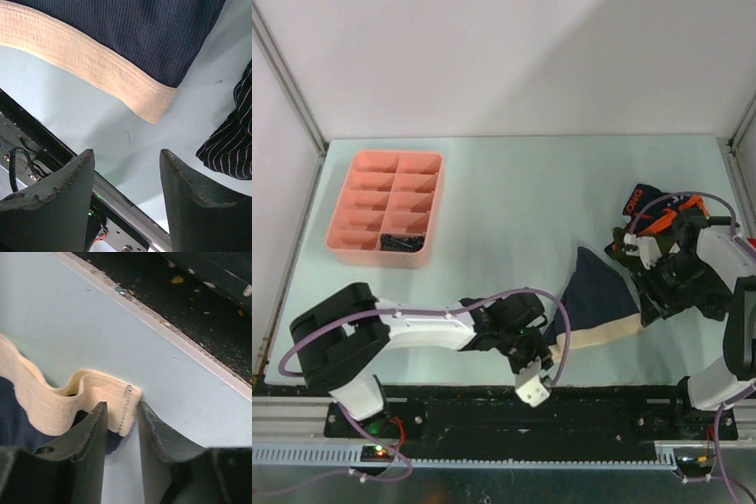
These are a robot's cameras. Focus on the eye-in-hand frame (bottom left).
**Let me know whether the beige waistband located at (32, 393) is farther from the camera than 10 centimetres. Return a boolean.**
True

